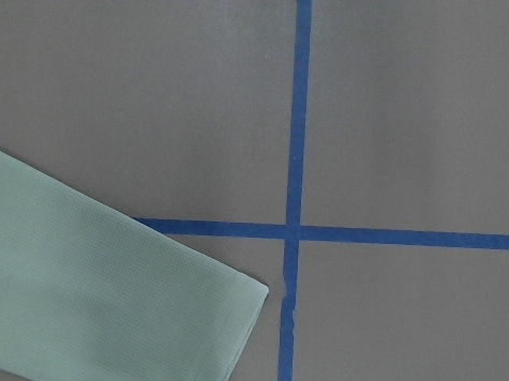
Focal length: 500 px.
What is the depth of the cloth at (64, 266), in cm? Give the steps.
True span ≈ 13.2 cm
Endpoints: (11, 372), (98, 202)
Apparent span = √((98 − 11)² + (372 − 202)²) = 191 px
Depth = focal length × true span / apparent span = 500 × 13.2 / 191 = 34.6 cm
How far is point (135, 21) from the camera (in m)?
0.340
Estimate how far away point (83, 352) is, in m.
0.342
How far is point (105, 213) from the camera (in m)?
0.340
